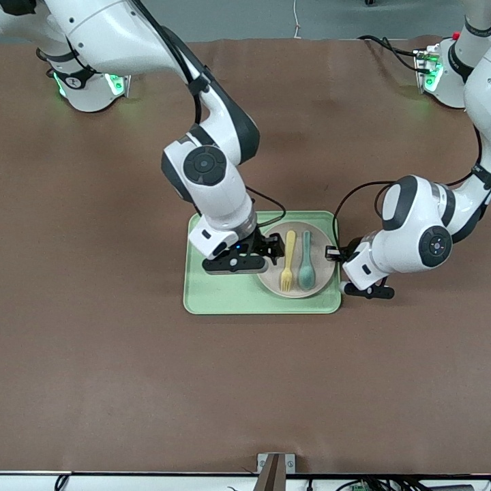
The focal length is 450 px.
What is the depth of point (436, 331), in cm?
106.2
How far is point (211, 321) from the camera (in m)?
1.083
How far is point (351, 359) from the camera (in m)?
1.044
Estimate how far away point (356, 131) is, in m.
1.270
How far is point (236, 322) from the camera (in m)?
1.081
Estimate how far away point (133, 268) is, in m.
1.134
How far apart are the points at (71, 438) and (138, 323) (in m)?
0.282
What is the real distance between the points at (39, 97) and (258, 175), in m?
0.697
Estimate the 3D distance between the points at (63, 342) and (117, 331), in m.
0.130
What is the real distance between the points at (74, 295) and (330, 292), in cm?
63.3
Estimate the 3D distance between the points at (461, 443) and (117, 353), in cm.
79.8
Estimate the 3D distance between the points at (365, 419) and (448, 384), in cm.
20.7
